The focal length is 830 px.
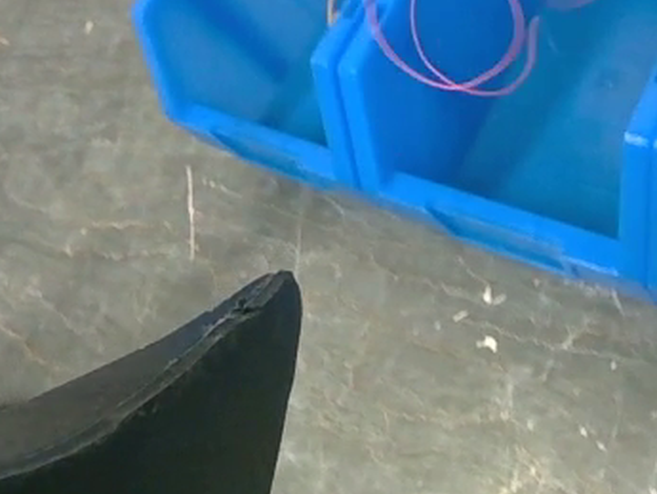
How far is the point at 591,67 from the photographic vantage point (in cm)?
43.1

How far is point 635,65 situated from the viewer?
0.42 m

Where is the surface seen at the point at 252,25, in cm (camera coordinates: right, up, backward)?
(-4.5, 13.7, -52.0)

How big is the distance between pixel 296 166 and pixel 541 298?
0.15 m

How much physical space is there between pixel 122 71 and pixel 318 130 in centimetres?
20.6

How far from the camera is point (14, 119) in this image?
2.284 ft

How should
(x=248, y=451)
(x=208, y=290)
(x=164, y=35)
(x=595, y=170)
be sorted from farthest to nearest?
1. (x=208, y=290)
2. (x=164, y=35)
3. (x=595, y=170)
4. (x=248, y=451)

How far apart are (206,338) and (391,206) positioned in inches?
12.88

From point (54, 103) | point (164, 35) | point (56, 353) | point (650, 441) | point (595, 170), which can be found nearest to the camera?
point (650, 441)

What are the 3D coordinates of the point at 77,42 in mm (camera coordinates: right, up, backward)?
(-195, 163, -696)

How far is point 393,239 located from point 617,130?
0.14 meters

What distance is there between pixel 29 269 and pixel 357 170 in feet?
0.98

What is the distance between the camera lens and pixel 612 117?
41.3 centimetres

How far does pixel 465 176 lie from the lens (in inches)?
17.62

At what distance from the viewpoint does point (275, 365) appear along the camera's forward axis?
13.8cm

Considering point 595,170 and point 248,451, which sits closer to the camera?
point 248,451

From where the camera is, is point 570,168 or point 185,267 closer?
point 570,168

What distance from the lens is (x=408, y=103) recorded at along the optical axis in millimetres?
402

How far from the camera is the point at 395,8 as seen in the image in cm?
37.7

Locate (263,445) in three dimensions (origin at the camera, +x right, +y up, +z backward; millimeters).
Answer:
(-9, -30, -133)

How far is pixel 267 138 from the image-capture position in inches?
18.17

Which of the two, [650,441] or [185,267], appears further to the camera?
[185,267]
